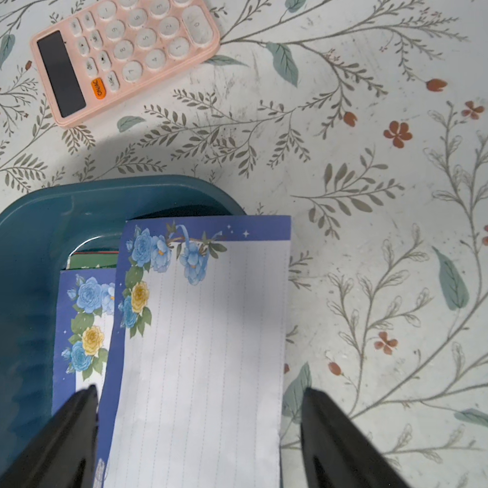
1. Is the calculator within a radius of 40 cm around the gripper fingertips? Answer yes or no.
Yes.
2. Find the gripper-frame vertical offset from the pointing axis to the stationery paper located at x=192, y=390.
6.2 cm down.
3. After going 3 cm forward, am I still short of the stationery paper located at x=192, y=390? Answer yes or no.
Yes.
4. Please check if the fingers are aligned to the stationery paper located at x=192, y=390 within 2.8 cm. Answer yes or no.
No.
